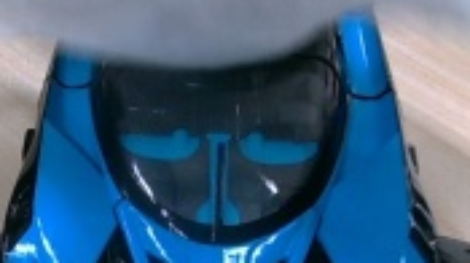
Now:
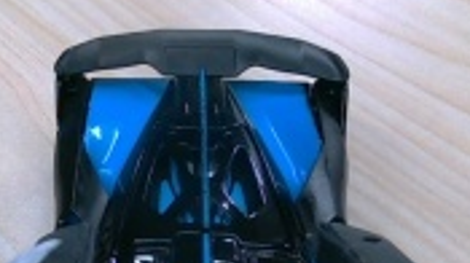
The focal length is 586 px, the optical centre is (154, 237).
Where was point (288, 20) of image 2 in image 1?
out of view
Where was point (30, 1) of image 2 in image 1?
out of view
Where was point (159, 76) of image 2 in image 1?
out of view
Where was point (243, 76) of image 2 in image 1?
out of view
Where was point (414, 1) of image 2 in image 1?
out of view
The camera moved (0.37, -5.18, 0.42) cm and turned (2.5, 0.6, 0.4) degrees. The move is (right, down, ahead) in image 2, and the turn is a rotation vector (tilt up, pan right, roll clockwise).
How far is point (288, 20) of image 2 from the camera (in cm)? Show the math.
Match in image 1: out of view, so can't triangulate
Depth ≈ 19.5 cm
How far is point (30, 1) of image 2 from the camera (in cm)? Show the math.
Match in image 1: out of view, so can't triangulate
Depth ≈ 20.2 cm
